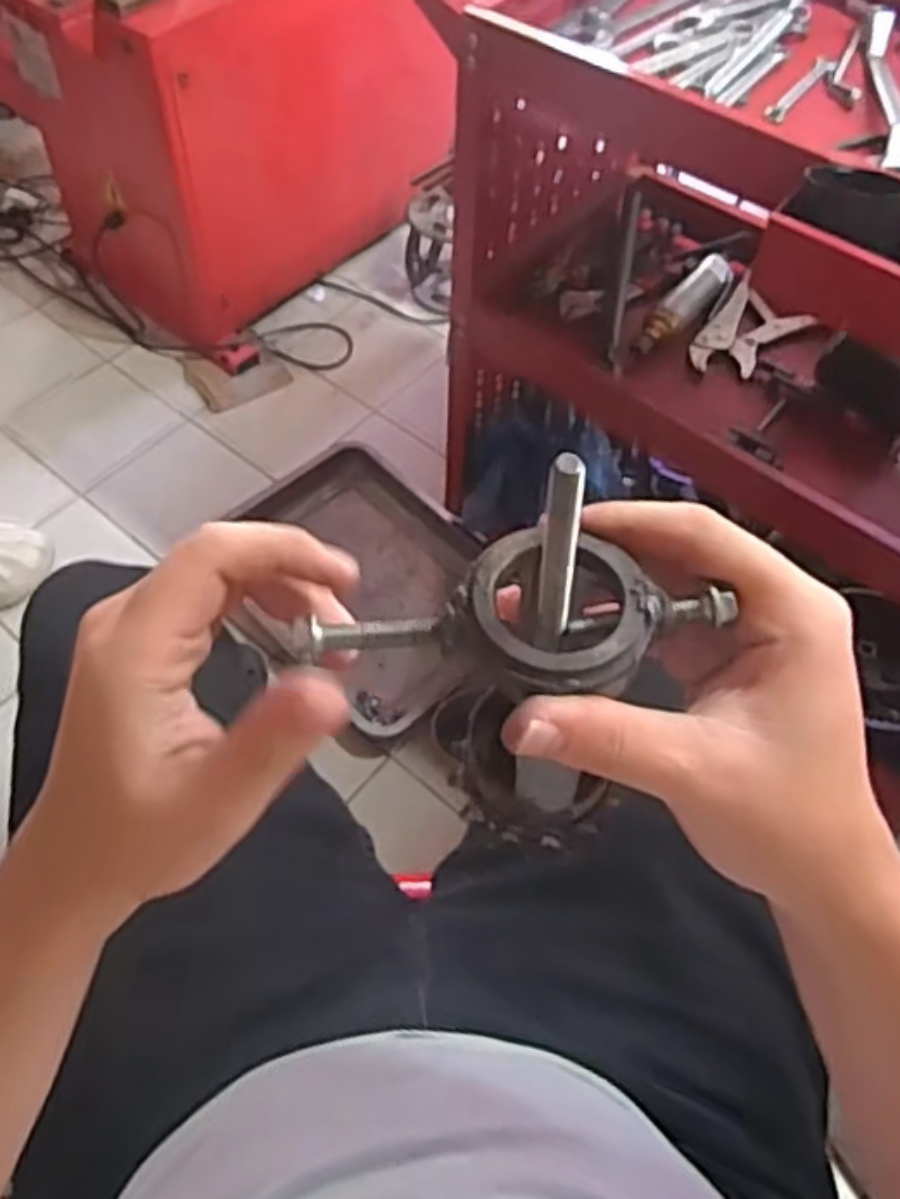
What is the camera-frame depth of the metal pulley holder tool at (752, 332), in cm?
105.0
